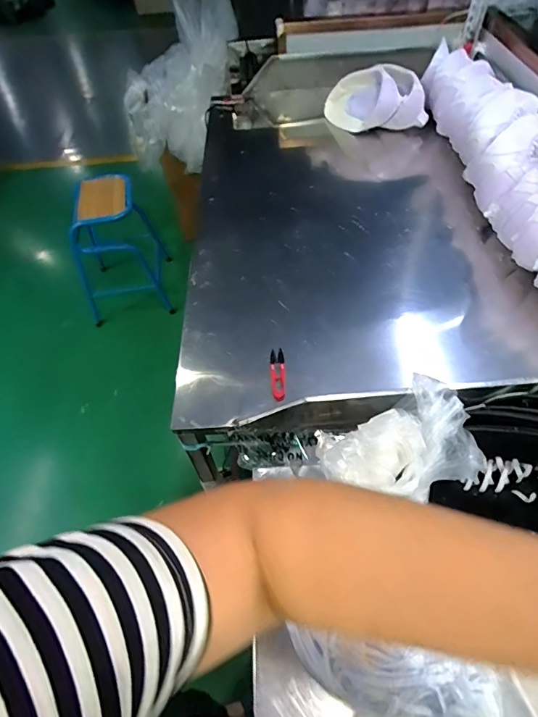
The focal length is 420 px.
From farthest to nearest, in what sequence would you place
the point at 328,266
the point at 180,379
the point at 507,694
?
the point at 328,266, the point at 180,379, the point at 507,694

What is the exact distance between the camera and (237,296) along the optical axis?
82.2 cm

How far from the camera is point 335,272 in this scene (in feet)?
2.782

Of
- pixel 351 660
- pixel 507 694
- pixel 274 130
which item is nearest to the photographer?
pixel 351 660

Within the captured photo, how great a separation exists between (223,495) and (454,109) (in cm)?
117.4

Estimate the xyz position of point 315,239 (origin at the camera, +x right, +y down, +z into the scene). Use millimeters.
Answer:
(102, -261, 912)

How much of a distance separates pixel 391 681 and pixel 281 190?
0.968 m

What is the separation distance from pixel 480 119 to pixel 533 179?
24.1 cm

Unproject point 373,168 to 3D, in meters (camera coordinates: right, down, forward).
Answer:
(0.341, -0.625, 1.366)

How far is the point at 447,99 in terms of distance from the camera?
1.066m

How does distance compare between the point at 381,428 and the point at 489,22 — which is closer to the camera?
the point at 381,428

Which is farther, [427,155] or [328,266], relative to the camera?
[427,155]

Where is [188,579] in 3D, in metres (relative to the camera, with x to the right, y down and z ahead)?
(-0.039, 0.107, 0.201)

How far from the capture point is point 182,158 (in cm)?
186.6

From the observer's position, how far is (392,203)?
0.972 metres

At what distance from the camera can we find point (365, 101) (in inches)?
45.99

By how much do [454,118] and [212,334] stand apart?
852 mm

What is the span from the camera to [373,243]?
35.16 inches

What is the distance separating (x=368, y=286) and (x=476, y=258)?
29.5 cm

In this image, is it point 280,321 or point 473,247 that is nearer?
point 280,321

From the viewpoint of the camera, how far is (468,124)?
952 mm

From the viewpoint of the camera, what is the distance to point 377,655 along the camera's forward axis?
0.386 metres

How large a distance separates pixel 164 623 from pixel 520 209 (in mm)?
889
